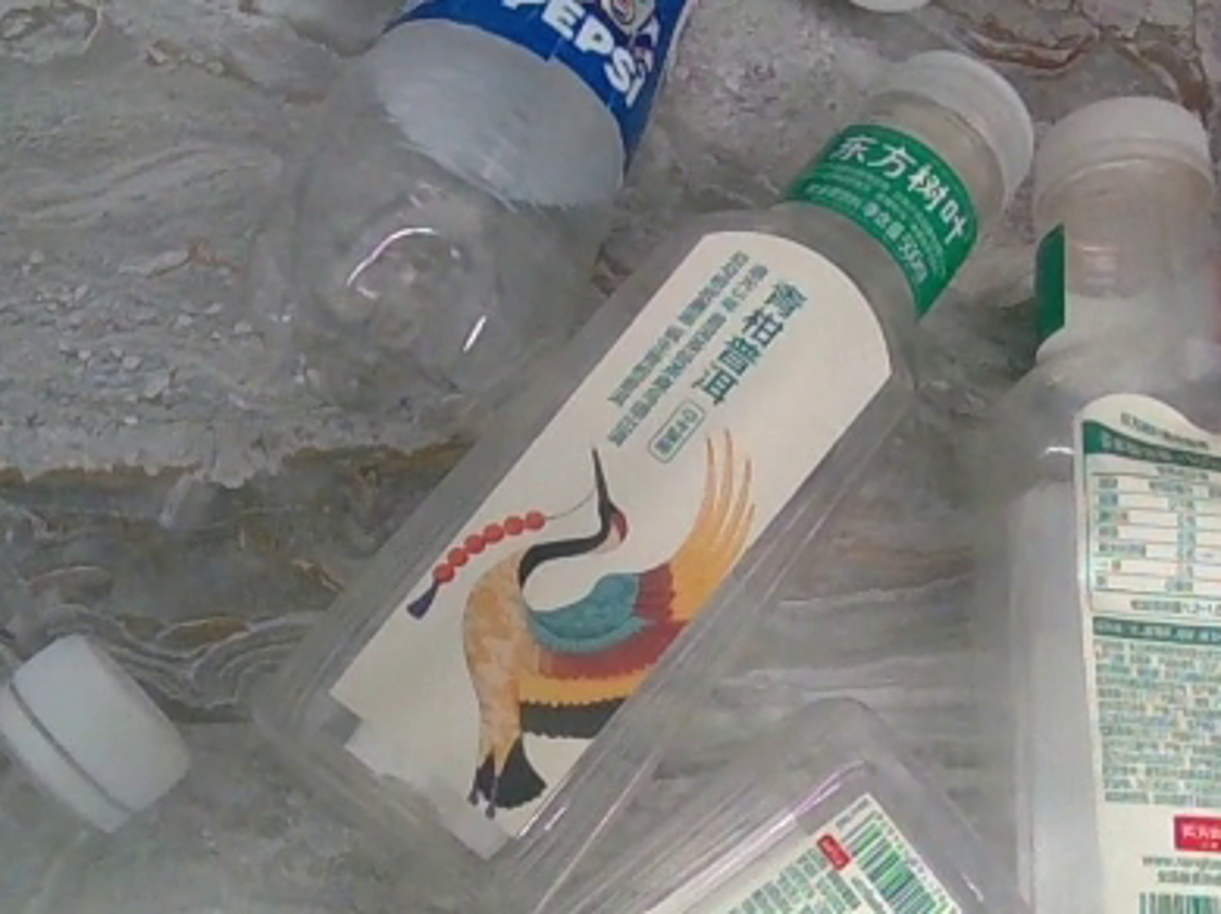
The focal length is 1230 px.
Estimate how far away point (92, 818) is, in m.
0.20
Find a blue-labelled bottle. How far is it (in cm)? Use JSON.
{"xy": [427, 242], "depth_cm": 22.2}
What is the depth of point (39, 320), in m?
0.26
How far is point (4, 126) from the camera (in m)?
0.27
